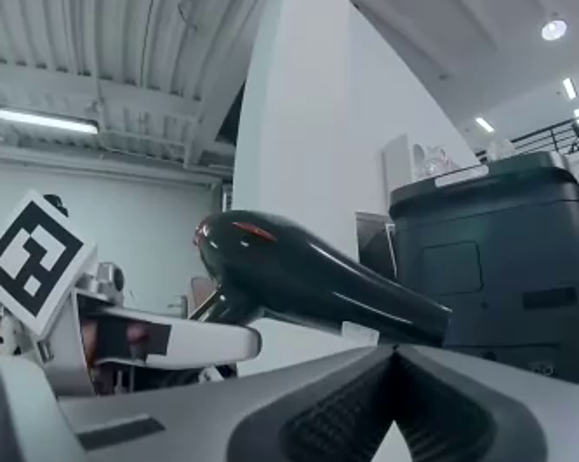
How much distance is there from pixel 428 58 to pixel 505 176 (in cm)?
617.1

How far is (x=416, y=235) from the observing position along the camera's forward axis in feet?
2.096

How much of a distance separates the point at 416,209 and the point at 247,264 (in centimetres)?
55.2

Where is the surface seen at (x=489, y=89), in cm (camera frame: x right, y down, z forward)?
(440.0, -340.4, 436.4)

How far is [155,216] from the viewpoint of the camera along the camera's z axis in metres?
4.174

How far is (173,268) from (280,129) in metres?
4.021

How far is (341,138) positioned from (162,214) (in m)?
4.137

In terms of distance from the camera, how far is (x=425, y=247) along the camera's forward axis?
2.006 feet

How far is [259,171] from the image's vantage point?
538 mm

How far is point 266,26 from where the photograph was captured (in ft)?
2.364

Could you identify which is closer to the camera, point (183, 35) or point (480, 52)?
point (183, 35)

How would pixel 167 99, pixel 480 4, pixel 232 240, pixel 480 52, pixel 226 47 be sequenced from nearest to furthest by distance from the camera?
pixel 232 240 → pixel 226 47 → pixel 167 99 → pixel 480 4 → pixel 480 52

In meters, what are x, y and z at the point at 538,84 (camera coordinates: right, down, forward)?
(5.197, -3.366, 3.494)

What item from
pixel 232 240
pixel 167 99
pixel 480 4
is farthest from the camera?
pixel 480 4

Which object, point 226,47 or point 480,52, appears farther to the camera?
point 480,52

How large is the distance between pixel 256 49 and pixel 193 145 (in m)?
2.655

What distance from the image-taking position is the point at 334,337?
555mm

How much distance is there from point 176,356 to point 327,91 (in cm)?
67.1

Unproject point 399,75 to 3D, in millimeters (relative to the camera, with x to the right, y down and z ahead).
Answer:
(1119, -1780, 2492)

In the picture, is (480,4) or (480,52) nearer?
(480,4)

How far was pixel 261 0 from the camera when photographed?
1325mm

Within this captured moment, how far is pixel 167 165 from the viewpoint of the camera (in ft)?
13.485

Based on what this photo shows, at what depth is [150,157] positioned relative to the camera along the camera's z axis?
13.242 feet
